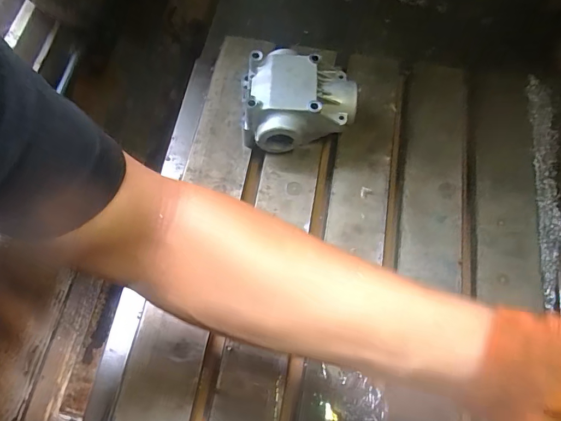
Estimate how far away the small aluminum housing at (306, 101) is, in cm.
56.1
